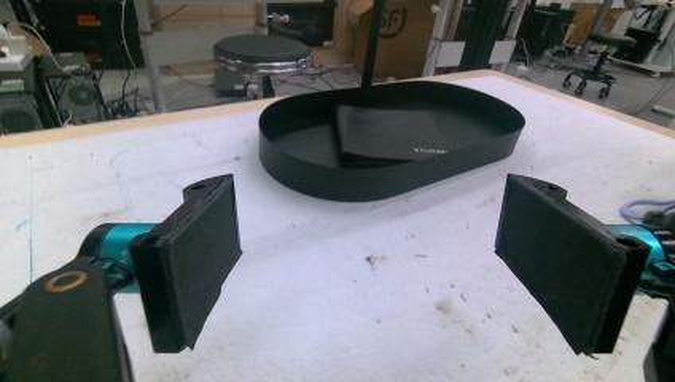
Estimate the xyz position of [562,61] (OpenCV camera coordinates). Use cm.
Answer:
(231.2, -131.3, 348.2)

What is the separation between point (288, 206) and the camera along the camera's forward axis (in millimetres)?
257

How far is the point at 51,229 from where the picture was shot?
0.214 m

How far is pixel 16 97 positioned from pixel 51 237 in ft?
4.088

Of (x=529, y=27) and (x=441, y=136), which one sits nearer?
(x=441, y=136)

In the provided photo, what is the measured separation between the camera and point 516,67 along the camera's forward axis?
3.426 meters

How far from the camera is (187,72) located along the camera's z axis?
79.81 inches

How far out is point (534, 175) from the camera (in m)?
0.342

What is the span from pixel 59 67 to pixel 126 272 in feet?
5.351

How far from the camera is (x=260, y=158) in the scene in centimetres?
30.3

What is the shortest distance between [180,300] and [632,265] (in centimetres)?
8.8

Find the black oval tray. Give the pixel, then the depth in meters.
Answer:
(382, 180), 0.264 meters

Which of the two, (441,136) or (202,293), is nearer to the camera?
(202,293)

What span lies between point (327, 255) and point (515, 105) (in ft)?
1.442

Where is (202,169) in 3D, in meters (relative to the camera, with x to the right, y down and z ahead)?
(-0.110, -0.017, 0.285)

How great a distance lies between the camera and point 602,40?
10.059ft

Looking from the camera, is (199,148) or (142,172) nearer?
(142,172)

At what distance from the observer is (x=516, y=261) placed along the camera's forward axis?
3.81 inches
